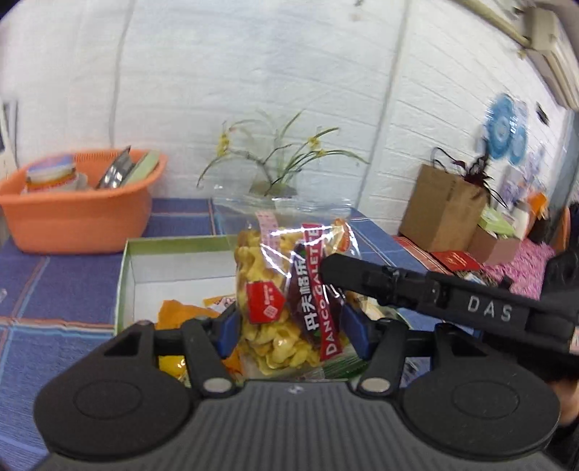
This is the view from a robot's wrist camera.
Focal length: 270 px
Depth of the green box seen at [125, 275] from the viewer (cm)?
The camera is 24.0 centimetres from the green box seen at [125, 275].
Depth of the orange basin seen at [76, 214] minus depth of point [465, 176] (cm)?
I'd say -44.1 centimetres.
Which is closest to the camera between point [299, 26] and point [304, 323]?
Point [304, 323] sits closer.
